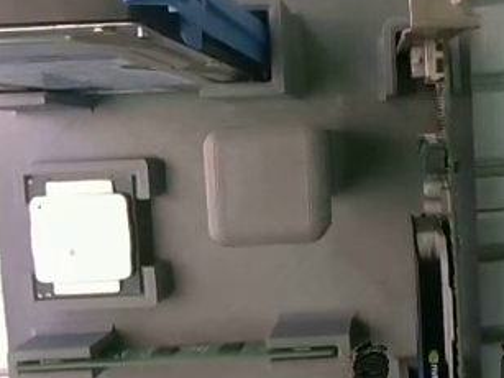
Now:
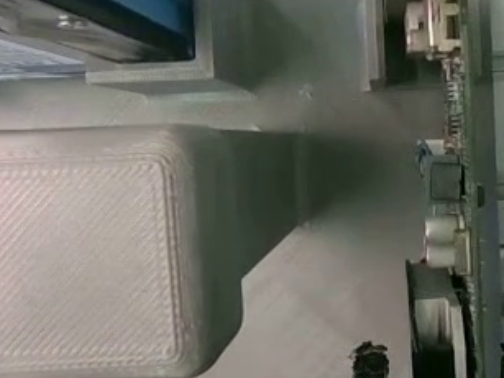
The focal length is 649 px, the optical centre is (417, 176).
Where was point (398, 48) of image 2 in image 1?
[405, 72]
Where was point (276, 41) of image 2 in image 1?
[318, 65]
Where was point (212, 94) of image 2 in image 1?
[278, 103]
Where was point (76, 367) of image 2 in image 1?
[266, 233]
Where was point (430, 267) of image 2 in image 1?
[427, 216]
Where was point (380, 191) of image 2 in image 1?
[391, 170]
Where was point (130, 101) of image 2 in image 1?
[215, 106]
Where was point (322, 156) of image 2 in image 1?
[350, 146]
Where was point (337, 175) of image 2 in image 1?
[361, 159]
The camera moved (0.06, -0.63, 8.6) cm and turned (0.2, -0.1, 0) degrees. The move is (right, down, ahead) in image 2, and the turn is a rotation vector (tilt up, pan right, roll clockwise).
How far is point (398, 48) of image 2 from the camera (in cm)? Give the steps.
In image 1: (405, 72)
Lens distortion: small
Corrected for the turn = (405, 72) rotated by (-0.2, 0.1, 0) degrees = (406, 74)
Disparity in y = 74 − 48 = 26 px
Pixels from centre = 74 − 176 = -102 px
Depth = (focal length × move down − pixels from centre × move ahead) ÷ disparity = (649 × (-0.63) − (-102) × 8.6) ÷ 26 = (-408.87 − (-877.2)) ÷ 26 = 468.33 ÷ 26 = 18.0 cm
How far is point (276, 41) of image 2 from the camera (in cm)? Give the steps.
In image 1: (318, 65)
Lens distortion: small
Corrected for the turn = (318, 65) rotated by (-0.2, 0.1, 0) degrees = (319, 67)
Disparity in x = 319 − 276 = 43 px
Pixels from centre = 319 − 417 = -98 px
Depth = (focal length × move right − pixels from centre × move ahead) ÷ disparity = (649 × 0.06 − (-98) × 8.6) ÷ 43 = (38.94 − (-842.8)) ÷ 43 = 881.74 ÷ 43 = 20.5 cm
